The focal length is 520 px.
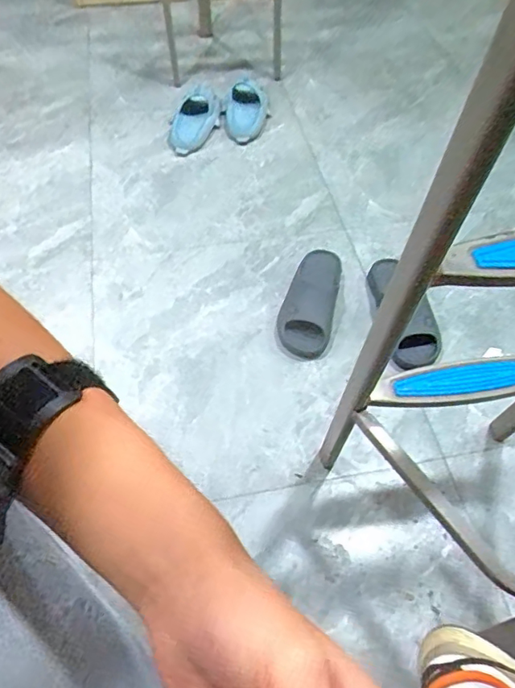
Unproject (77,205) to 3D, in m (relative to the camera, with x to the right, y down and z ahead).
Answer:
(-0.440, -0.339, 1.271)

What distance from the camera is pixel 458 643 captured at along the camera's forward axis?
0.513m

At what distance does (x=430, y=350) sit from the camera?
3.311 feet

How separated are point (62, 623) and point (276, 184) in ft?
3.899

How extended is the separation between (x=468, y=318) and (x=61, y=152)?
1116 millimetres

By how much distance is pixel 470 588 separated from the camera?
30.02 inches

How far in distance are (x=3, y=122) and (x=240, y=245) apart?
81.7 centimetres

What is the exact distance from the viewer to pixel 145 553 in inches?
8.56

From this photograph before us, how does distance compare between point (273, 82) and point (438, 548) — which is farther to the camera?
point (273, 82)

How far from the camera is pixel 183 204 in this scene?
1.293m

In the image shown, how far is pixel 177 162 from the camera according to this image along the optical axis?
1.395 metres

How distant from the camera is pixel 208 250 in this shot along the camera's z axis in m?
1.188

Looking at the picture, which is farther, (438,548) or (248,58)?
(248,58)

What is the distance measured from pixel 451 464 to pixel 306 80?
1.236 meters

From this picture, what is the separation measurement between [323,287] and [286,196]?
1.117 ft

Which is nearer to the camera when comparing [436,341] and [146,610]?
[146,610]

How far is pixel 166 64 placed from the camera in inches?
60.86

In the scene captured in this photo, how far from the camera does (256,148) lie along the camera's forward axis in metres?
1.401

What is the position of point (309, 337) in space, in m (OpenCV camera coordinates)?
(0.101, -0.012, 1.014)

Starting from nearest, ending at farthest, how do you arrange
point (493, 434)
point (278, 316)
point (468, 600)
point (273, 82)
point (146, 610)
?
1. point (146, 610)
2. point (468, 600)
3. point (493, 434)
4. point (278, 316)
5. point (273, 82)

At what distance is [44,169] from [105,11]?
77.1 centimetres

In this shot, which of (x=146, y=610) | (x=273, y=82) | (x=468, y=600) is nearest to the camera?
(x=146, y=610)

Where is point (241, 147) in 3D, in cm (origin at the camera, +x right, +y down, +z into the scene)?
(-4.5, -53.2, 141.1)
